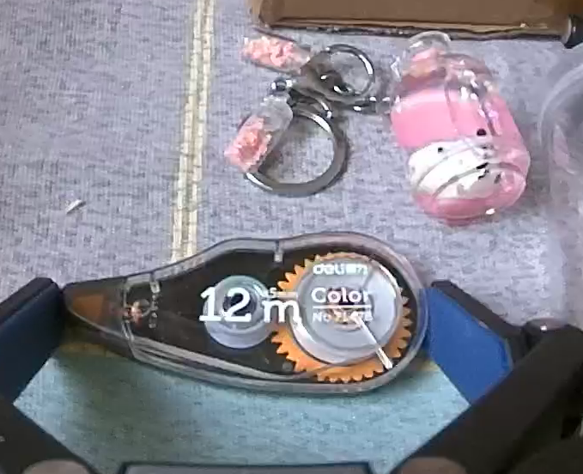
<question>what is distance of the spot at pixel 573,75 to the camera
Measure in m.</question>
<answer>0.159 m</answer>
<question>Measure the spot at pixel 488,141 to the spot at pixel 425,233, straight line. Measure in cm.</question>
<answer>3.2 cm</answer>
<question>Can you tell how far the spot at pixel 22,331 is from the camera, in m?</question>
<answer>0.118 m</answer>
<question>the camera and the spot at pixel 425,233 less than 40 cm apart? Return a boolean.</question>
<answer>True</answer>
